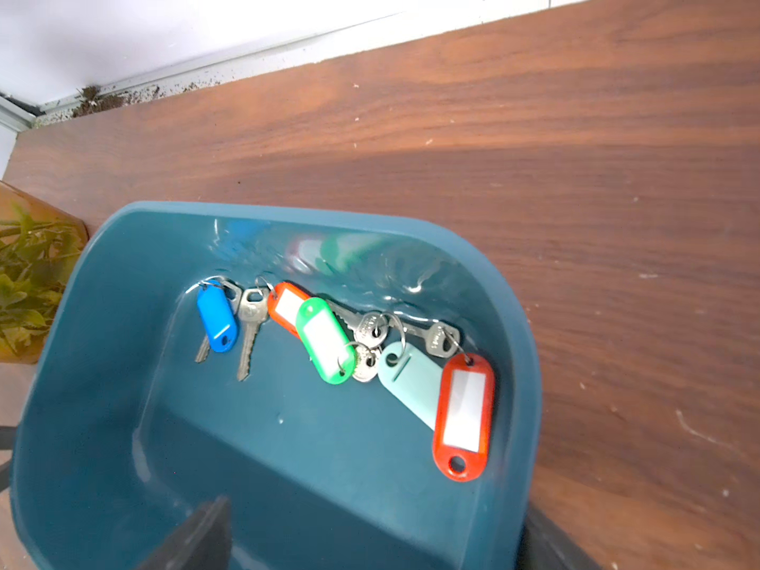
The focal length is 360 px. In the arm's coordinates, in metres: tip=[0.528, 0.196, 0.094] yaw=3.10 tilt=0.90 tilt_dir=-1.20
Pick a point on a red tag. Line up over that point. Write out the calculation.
Red tag: at (466, 380)
Where the gripper would land: (419, 496)
Gap right in the image ~ 0.025 m
Gap up in the image ~ 0.042 m
Image right, in the arm's axes = (cos(yaw), sin(yaw)) = (cos(3.10), sin(3.10)) = (-0.999, 0.042)
Image up, in the arm's axes = (-sin(yaw), cos(yaw)) = (-0.042, -0.999)
Move = gap right * image right + gap up * image up = 0.025 * (-0.999, 0.042) + 0.042 * (-0.042, -0.999) = (-0.027, -0.041) m
New position = tip + move = (0.528, 0.196) + (-0.027, -0.041) = (0.501, 0.155) m
Length of the move = sqrt((-0.027)**2 + (-0.041)**2) = 0.049 m
Lined up before the move (within 0.02 m)? 0.049 >= 0.02, so no
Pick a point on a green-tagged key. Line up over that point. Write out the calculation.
Green-tagged key: at (318, 327)
Where the gripper would land: (419, 496)
Gap right in the image ~ -0.045 m
Gap up in the image ~ 0.072 m
Image right, in the arm's axes = (cos(yaw), sin(yaw)) = (cos(3.10), sin(3.10)) = (-0.999, 0.042)
Image up, in the arm's axes = (-sin(yaw), cos(yaw)) = (-0.042, -0.999)
Move = gap right * image right + gap up * image up = -0.045 * (-0.999, 0.042) + 0.072 * (-0.042, -0.999) = (0.042, -0.074) m
New position = tip + move = (0.528, 0.196) + (0.042, -0.074) = (0.570, 0.122) m
Length of the move = sqrt(0.042**2 + (-0.074)**2) = 0.085 m
Lined up before the move (within 0.02 m)? 0.085 >= 0.02, so no
